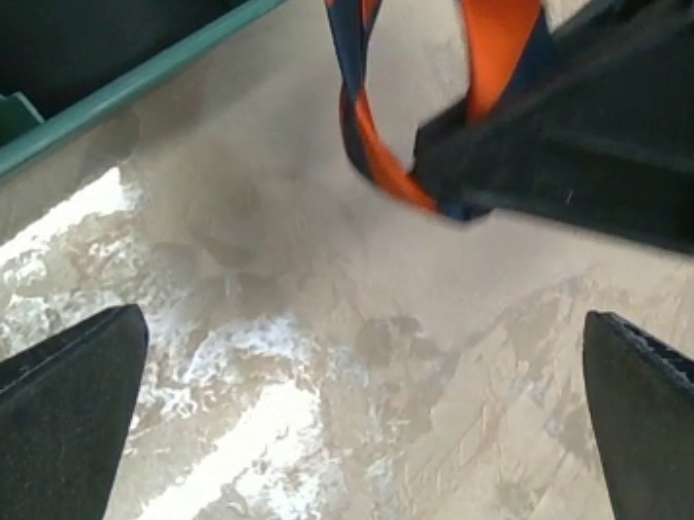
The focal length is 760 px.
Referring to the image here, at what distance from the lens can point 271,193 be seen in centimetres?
29.1

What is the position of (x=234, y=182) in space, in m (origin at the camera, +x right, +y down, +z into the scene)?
(-0.041, -0.029, 0.283)

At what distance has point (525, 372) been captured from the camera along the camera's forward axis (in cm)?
34.4

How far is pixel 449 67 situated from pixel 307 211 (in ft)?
0.378

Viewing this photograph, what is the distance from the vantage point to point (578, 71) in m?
0.182

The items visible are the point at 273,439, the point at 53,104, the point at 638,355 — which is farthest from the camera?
the point at 273,439

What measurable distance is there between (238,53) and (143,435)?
0.145 meters

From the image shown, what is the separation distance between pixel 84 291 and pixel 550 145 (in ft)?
0.495

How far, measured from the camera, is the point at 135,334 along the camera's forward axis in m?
0.149

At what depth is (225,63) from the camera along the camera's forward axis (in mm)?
291

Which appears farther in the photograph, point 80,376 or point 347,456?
point 347,456

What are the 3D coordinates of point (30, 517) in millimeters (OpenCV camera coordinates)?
(-43, 35, 108)

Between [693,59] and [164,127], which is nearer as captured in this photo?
[693,59]

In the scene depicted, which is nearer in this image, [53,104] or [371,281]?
[53,104]

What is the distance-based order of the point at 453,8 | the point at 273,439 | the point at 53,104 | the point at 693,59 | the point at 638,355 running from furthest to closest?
the point at 453,8 → the point at 273,439 → the point at 53,104 → the point at 693,59 → the point at 638,355

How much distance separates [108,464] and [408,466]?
0.181 meters

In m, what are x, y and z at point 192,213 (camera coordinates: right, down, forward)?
(-0.054, -0.017, 0.272)

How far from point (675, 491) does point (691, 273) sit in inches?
14.65

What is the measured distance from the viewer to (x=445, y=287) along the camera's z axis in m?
0.328

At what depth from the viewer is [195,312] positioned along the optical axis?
266 mm

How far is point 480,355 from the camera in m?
0.331

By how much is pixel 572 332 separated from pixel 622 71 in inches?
8.20

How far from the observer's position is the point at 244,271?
10.96 inches
